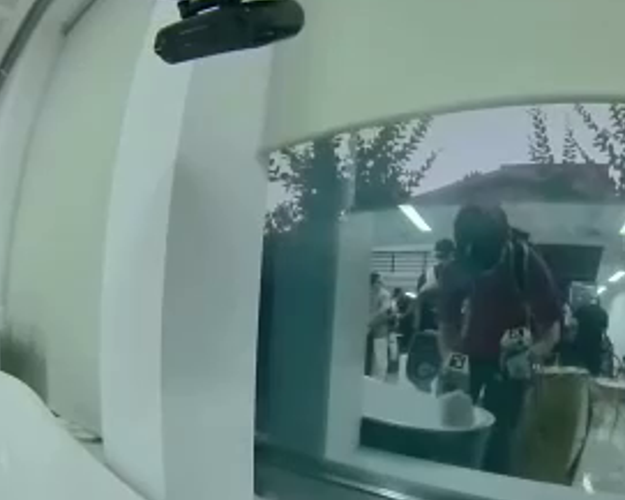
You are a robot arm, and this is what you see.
Q: Now determine: the spot at pixel (370, 399) or the spot at pixel (169, 197), which is farther from the camera?
(A) the spot at pixel (370, 399) (B) the spot at pixel (169, 197)
A: (A)
Q: Depth of the spot at pixel (333, 233) minus depth of the spot at pixel (111, 498)?
(A) 44.7cm (B) 69.2cm (C) 165.6cm (D) 107.1cm
A: (A)
Q: Is the spot at pixel (178, 473) more remote from the camera than the spot at pixel (390, 321)?
(A) Yes (B) No
A: (B)
